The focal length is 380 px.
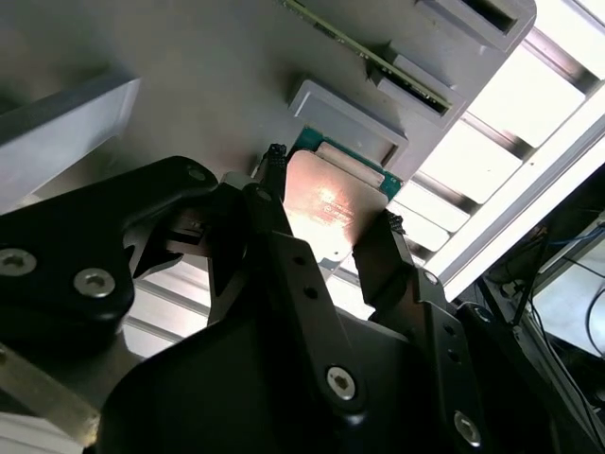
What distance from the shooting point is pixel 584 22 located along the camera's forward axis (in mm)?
163

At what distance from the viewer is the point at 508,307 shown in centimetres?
112.3

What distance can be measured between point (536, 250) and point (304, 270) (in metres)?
1.24

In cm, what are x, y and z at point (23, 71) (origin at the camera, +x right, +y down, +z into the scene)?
(-13.3, -7.4, 17.8)

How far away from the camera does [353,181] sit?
0.462 feet

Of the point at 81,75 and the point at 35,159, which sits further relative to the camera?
the point at 81,75

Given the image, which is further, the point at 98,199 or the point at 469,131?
the point at 469,131

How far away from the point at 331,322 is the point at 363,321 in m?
0.02

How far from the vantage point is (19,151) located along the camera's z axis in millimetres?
112

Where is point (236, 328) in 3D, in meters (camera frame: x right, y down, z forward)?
(-0.012, 0.020, 0.073)

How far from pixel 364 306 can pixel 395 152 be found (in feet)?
0.40

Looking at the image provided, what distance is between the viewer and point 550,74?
0.572ft

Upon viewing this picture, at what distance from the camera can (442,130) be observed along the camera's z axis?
7.20 inches

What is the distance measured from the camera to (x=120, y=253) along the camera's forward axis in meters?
0.07

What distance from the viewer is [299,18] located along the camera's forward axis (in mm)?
160

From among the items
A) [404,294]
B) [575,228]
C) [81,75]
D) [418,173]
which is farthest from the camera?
[575,228]

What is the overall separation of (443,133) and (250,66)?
0.322 feet

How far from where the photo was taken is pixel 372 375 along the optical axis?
0.243ft

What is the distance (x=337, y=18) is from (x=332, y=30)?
2.3 cm

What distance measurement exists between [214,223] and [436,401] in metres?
0.07

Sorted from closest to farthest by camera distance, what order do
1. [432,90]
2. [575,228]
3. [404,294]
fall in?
[404,294] < [432,90] < [575,228]

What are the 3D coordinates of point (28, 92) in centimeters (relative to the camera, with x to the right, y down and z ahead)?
(-13.4, -6.6, 18.3)

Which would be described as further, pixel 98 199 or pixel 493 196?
pixel 493 196
